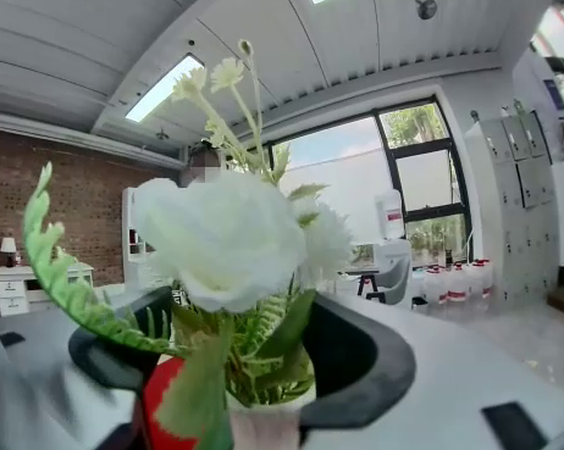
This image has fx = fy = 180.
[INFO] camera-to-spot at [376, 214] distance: 1.94 m
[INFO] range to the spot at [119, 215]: 2.27 m
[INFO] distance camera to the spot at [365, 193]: 2.56 m
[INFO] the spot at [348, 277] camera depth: 2.37 m
